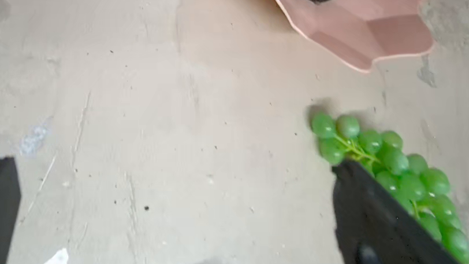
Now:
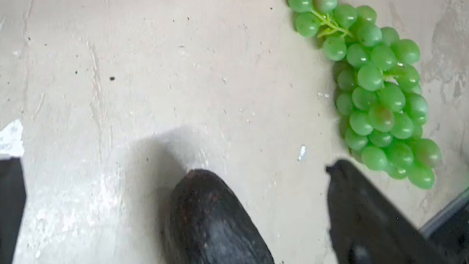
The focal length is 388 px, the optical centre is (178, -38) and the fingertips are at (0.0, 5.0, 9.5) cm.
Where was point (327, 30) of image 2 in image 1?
[352, 157]
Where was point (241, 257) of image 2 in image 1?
out of view
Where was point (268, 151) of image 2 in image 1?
out of view
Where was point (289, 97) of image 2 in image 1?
[319, 228]
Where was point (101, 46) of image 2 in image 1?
[137, 176]
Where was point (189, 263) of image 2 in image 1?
out of view
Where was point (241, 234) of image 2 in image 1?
out of view
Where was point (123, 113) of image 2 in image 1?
[157, 243]
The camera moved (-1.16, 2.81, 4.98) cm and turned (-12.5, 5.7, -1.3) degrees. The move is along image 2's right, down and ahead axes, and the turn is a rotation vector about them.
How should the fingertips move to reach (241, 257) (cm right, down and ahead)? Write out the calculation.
Same point in image 1: out of view, so can't triangulate
Depth by eye ≈ 20.6 cm
Right of the camera ≈ 3.3 cm
Down from the camera ≈ 14.7 cm
From the fingertips = (right, down, depth) - fingertips = (3.3, 14.7, 20.6) - (0.0, 5.0, 9.5) = (3.3, 9.7, 11.1) cm
Between the fingers? no
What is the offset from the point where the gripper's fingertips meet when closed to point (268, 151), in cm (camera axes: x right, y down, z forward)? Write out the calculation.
Same point in image 1: out of view, so can't triangulate
Depth by eye ≈ 28.6 cm
Right of the camera ≈ 6.6 cm
Down from the camera ≈ 13.1 cm
From the fingertips = (right, down, depth) - fingertips = (6.6, 13.1, 28.6) - (0.0, 5.0, 9.5) = (6.6, 8.1, 19.1) cm
Between the fingers? no
